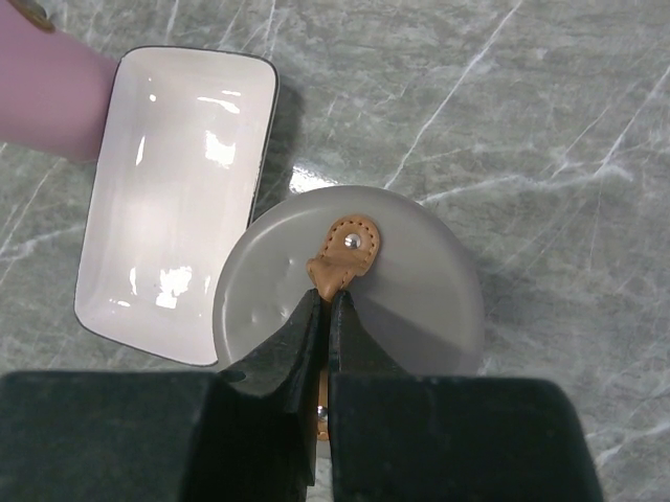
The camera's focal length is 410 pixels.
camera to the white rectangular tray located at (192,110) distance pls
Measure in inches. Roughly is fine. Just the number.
14
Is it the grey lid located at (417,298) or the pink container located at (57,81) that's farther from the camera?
pink container
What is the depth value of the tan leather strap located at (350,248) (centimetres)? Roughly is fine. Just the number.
15
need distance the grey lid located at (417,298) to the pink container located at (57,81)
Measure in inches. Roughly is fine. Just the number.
13
